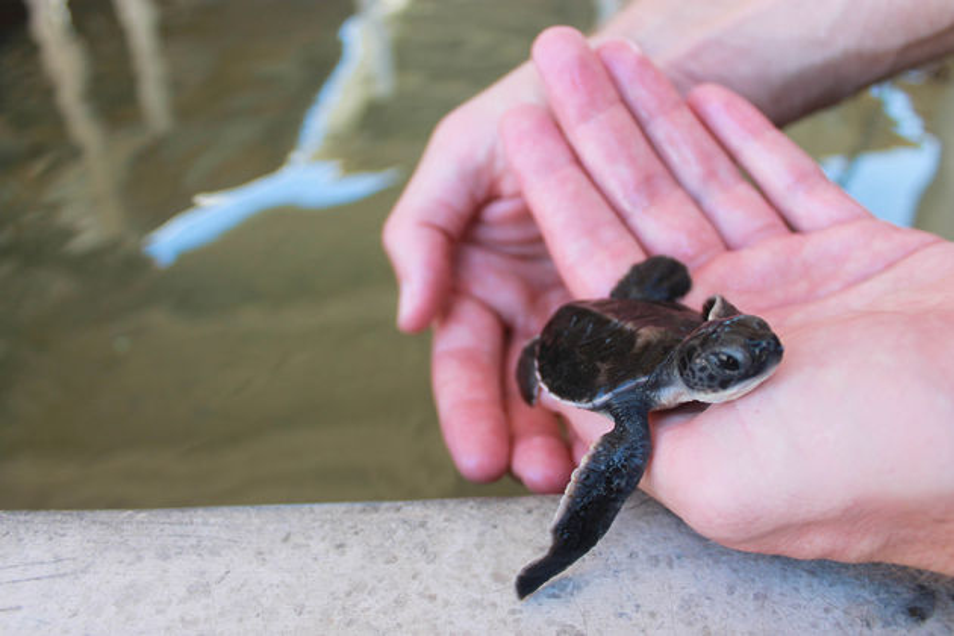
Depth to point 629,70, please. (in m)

0.315

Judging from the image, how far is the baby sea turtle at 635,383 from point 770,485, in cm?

4.2

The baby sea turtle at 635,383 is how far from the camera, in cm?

22.2

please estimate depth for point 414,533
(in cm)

22.4

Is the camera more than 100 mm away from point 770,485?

yes

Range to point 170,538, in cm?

22.2

